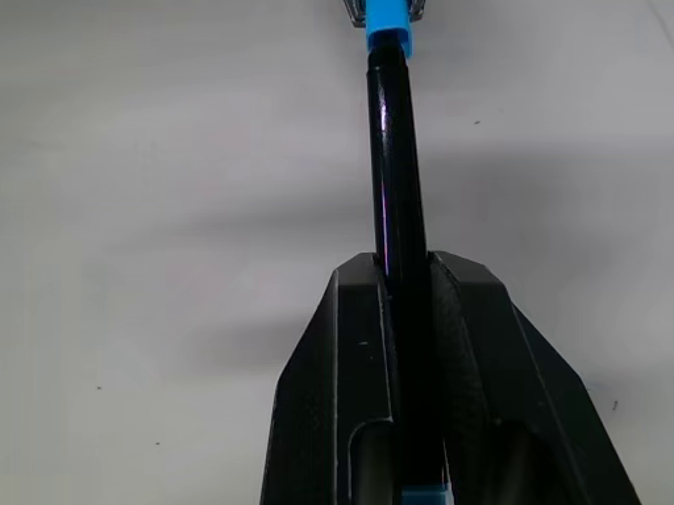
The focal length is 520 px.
Input: Give the depth of the thin black pen-like marker at (396, 178) relative to the camera. No need to be exact.
Output: 97 mm
Input: How far is the spot at (395, 274) from me, looking through this camera? No need to be exact.
Output: 90 mm
Input: What's the distance to the spot at (433, 262) from the camera position? No need to be exact.
Output: 90 mm
Input: The spot at (406, 96) closer than the spot at (338, 355)?
Output: no
Input: need distance the spot at (395, 274) to the thin black pen-like marker at (396, 178)
No need to be exact.
Output: 19 mm
Input: what is distance of the spot at (442, 305) to the camera
No need to be exact.
Output: 81 mm
Input: What distance is there between the spot at (385, 28) and the spot at (406, 96)? No need to be exact.
Output: 17 mm
